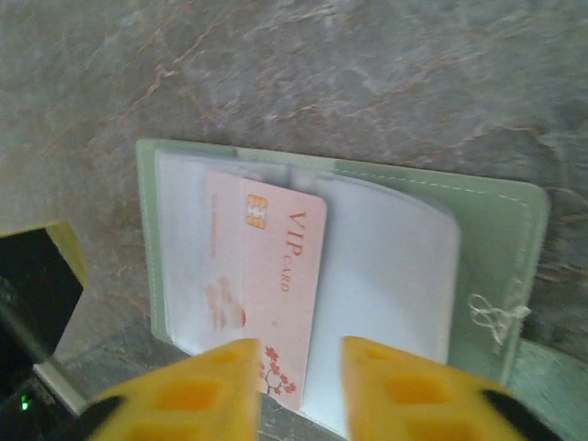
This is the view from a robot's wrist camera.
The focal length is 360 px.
From this vantage point, how far off is the spot at (x=360, y=161)?
1: 4.5 inches
2: 8.0 inches
=> 1
Between the spot at (x=356, y=163) and the spot at (x=192, y=30), which is further from where the shot was taken?
1: the spot at (x=356, y=163)
2: the spot at (x=192, y=30)
=> 2
Say the depth of the spot at (x=94, y=340).
1: 10.0 inches
2: 15.8 inches
=> 1
Give me the depth of the spot at (x=429, y=166).
1: 2.1 inches
2: 4.0 inches
3: 1.1 inches
=> 2
